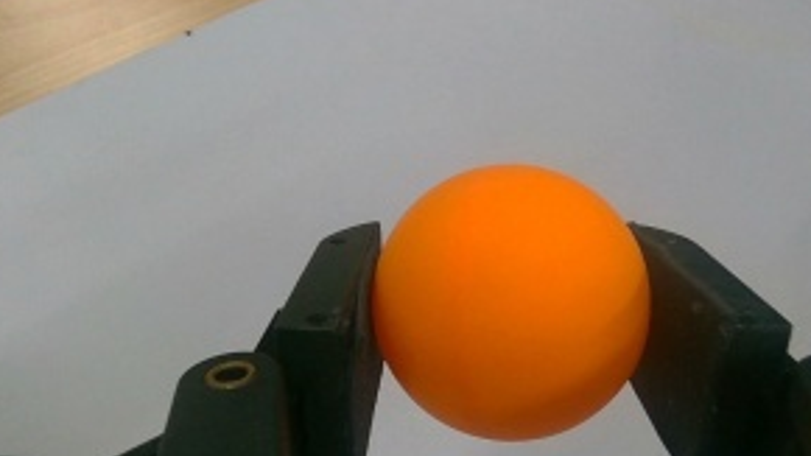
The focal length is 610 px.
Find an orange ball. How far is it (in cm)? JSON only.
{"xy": [510, 281], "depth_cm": 8.1}
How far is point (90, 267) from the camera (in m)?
0.250
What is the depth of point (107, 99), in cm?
28.9
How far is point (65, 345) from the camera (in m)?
0.234
